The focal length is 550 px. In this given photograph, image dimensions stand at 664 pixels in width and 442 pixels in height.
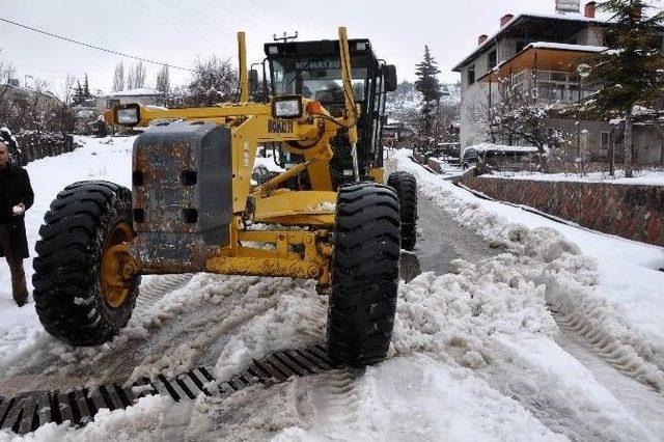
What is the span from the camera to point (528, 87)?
26.2 meters

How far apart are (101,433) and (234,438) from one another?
0.64 m

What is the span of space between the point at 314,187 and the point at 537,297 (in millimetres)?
2657

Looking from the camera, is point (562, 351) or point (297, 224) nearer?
point (562, 351)

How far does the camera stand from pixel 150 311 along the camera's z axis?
462cm

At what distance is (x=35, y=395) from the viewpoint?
3205mm

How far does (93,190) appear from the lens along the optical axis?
3.72 metres

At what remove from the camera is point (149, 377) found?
3.41m

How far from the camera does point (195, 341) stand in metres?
3.94

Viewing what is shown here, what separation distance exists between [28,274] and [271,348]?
11.0 feet

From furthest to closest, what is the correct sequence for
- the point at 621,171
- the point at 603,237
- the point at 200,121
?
the point at 621,171 > the point at 603,237 > the point at 200,121

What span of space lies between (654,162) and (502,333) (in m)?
17.6

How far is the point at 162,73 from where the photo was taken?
58625 millimetres

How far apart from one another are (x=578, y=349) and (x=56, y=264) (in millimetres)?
3559

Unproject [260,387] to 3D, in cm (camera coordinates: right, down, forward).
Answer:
(-41, 97, 323)

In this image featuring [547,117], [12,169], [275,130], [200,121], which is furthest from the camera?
[547,117]

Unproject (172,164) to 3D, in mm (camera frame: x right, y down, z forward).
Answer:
(-928, -330, 3230)

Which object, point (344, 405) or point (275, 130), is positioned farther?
point (275, 130)

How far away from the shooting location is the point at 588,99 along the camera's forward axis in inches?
607

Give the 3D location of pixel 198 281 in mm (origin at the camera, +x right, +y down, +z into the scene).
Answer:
(-1371, 624, 5699)

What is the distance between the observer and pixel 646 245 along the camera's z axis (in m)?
7.42

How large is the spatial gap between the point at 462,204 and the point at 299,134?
7.93 meters

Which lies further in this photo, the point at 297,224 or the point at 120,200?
the point at 297,224
